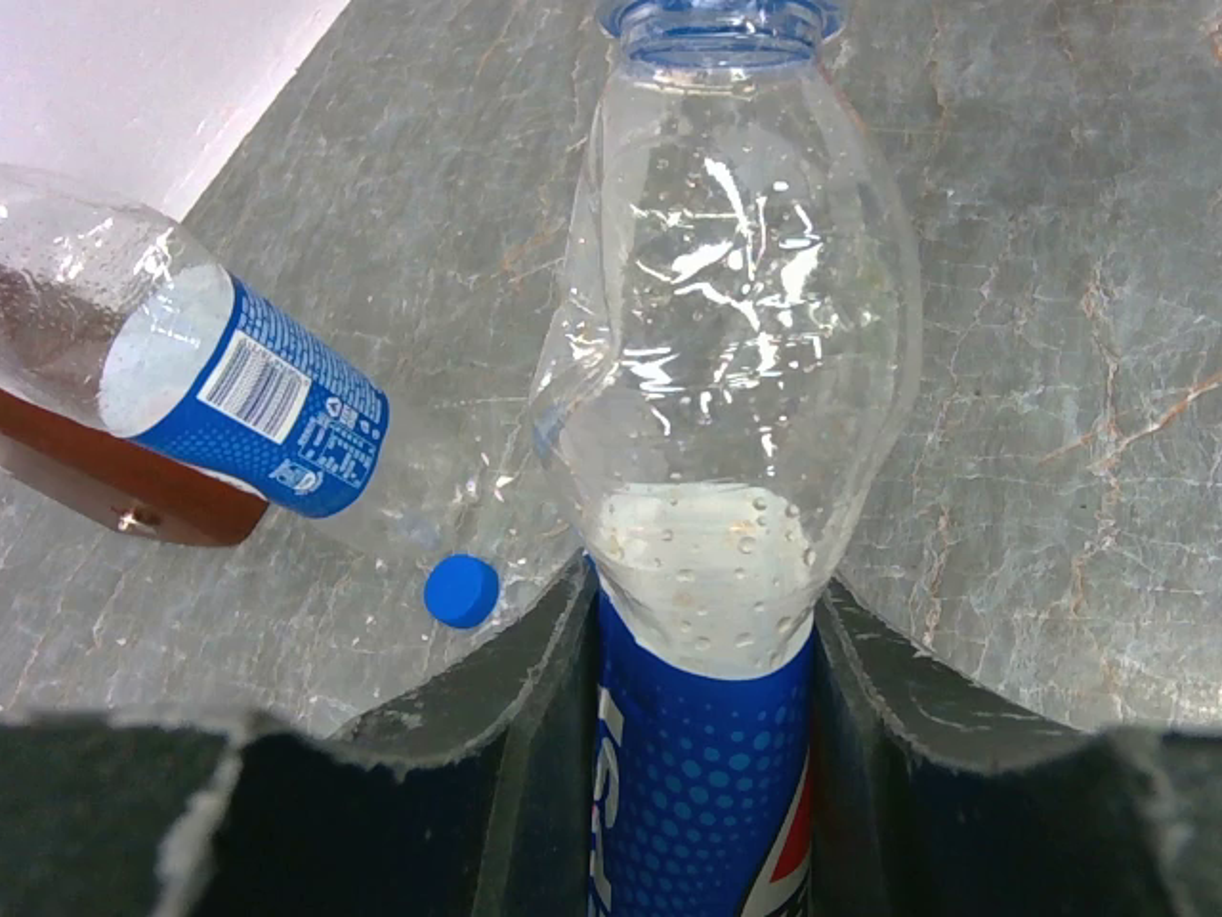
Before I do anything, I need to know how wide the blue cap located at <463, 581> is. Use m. 0.031 meters
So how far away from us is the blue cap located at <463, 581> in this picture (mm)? 345 millimeters or so.
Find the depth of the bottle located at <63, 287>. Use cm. Estimated at 21.9 centimeters.
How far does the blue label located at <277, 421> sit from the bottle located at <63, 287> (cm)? About 7.0 centimeters apart.
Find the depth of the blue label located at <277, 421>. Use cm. The camera is 27.4 centimeters from the blue label located at <277, 421>.
